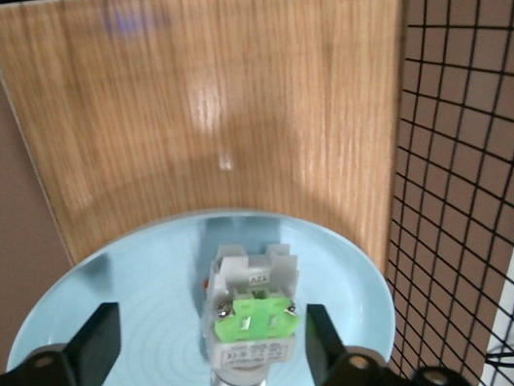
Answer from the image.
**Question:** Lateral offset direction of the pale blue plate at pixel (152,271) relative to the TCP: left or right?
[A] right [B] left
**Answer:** B

